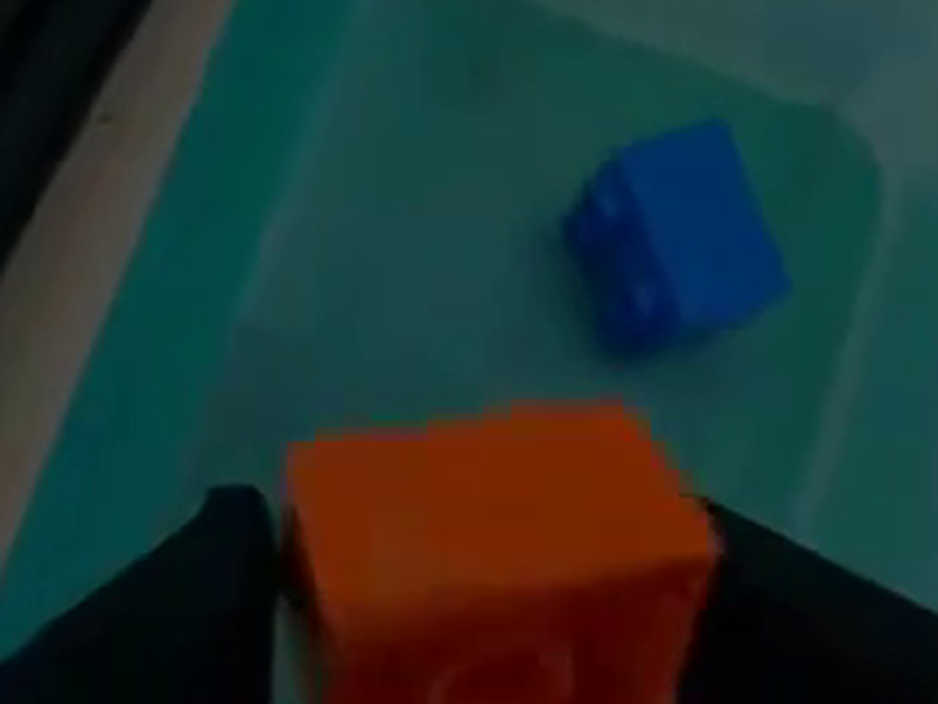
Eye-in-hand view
> Please check if the blue block seen at x=677, y=239's width goes beyond 0.02 metres. (Y/N)
Y
> Please tell me the depth of the small orange block seen at x=498, y=604 as seen from the camera.
0.083 metres
> Give me the depth of the blue block seen at x=677, y=239.
0.179 metres
